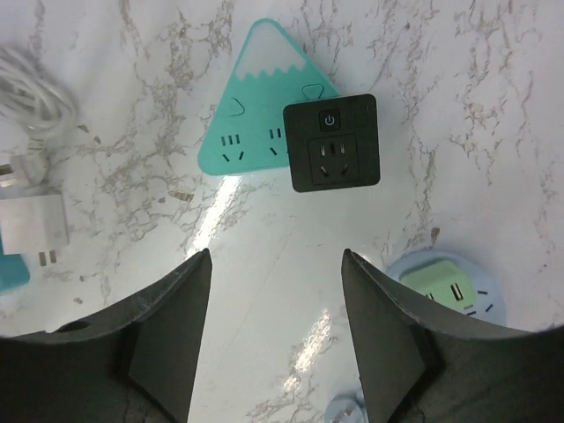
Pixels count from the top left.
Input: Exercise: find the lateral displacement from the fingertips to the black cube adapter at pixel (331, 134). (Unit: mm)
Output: Something like 36mm to the right.
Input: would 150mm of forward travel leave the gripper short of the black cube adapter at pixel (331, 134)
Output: no
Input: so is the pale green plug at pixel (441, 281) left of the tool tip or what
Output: no
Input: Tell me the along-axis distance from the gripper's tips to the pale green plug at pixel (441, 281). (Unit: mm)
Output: Looks like 35mm.
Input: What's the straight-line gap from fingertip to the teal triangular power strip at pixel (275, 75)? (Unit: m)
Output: About 0.178m straight-line.
